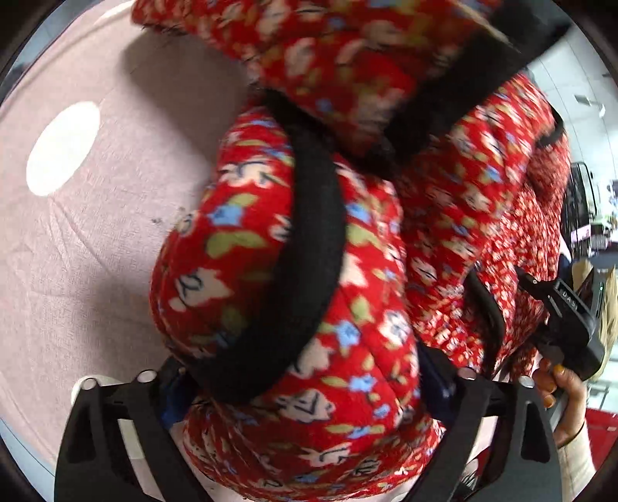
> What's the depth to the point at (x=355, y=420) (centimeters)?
5.5
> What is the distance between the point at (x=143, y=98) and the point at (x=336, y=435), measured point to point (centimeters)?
20.5
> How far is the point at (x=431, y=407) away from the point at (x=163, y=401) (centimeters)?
9.7
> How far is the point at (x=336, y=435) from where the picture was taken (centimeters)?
5.4
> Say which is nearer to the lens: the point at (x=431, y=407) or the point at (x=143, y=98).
point at (x=431, y=407)
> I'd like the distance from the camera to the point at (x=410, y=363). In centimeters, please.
6.5
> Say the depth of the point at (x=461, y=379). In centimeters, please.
6.4
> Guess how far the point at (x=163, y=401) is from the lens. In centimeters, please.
6.4
